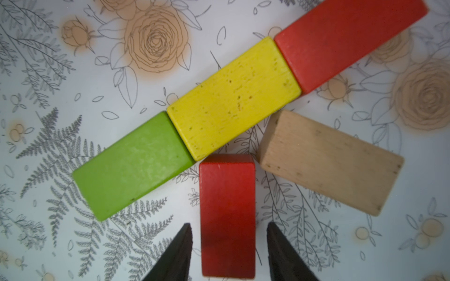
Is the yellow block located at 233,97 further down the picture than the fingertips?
No.
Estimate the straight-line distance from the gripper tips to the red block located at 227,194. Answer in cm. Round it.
3 cm.
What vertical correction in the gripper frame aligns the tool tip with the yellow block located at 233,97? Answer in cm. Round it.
7 cm up.
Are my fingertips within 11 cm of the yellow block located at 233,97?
Yes.
